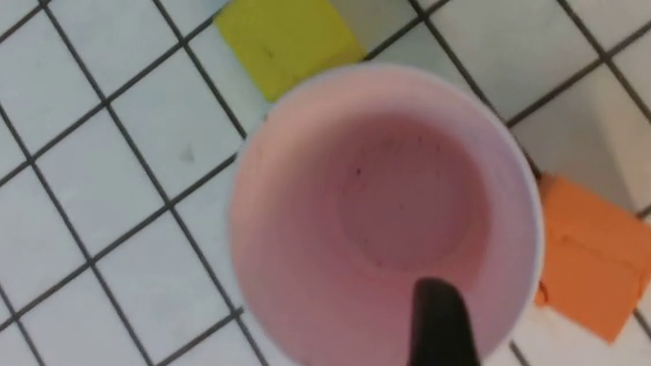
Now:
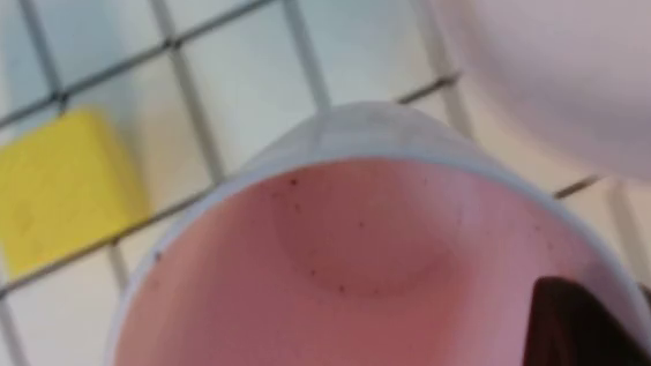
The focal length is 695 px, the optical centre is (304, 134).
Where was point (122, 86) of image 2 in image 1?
out of view
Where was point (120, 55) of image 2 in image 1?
out of view
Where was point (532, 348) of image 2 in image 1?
on the gripper
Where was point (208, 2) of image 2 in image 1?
out of view
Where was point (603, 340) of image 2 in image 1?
on the gripper
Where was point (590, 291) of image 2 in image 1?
on the gripper
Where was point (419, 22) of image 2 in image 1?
out of view
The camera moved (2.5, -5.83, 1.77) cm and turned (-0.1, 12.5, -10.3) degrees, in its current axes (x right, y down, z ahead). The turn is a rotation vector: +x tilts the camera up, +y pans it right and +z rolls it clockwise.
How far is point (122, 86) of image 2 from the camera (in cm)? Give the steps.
In image 1: out of view, so can't triangulate
Depth: about 23.7 cm
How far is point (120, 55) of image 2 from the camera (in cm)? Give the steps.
In image 1: out of view, so can't triangulate
Depth: about 23.7 cm
